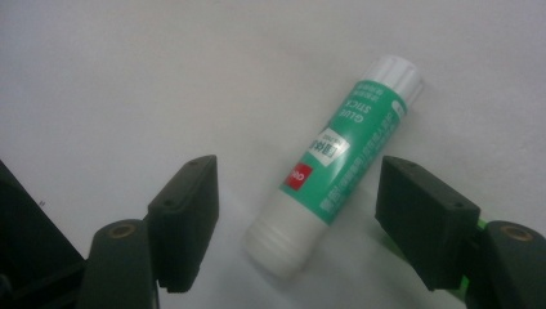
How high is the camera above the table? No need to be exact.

The camera is at 0.13 metres.

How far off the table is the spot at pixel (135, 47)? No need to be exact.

Its height is 0.00 metres.

